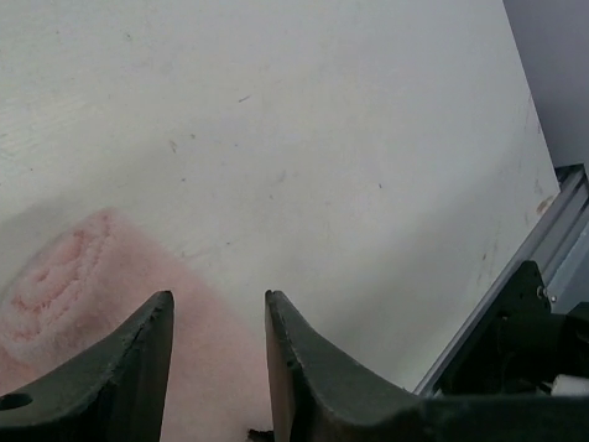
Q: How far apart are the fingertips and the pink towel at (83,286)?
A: 4.1 inches.
